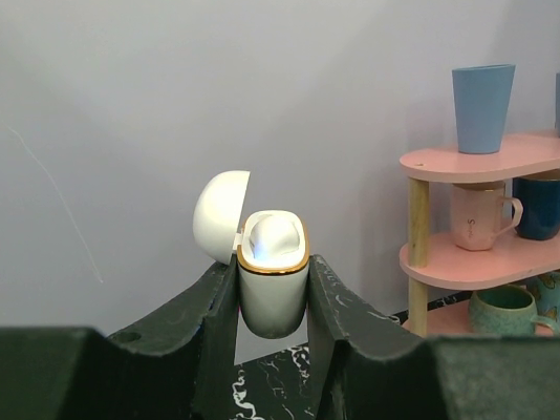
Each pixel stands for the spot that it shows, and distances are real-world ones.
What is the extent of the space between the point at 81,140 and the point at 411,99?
55.7 centimetres

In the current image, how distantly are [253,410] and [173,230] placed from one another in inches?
12.58

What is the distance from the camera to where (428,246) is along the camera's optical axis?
25.60 inches

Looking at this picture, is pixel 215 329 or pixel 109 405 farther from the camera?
pixel 215 329

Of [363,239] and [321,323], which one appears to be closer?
[321,323]

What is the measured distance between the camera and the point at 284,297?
121mm

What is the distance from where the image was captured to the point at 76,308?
2.076 ft

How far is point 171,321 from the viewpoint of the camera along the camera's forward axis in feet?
0.274

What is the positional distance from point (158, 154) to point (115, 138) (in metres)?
0.064

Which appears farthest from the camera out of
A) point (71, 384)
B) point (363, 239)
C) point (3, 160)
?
point (363, 239)

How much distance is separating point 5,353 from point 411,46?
0.786 m

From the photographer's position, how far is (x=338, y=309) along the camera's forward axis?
0.093 m

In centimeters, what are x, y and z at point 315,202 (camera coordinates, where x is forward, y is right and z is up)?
(73.0, 6.3, 1.4)

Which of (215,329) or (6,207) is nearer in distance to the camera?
(215,329)

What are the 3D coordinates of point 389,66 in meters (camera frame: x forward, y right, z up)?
(0.709, 0.191, 0.249)

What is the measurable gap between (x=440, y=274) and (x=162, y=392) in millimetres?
639

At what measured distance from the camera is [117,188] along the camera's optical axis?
1.983ft

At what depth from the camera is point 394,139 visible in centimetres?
75.4

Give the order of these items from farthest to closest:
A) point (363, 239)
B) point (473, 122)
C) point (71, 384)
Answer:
point (363, 239)
point (473, 122)
point (71, 384)

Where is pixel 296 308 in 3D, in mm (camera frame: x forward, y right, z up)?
(125, 5, -30)

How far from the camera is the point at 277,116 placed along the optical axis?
66.2cm

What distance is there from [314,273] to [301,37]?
595mm

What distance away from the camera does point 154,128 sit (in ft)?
1.967
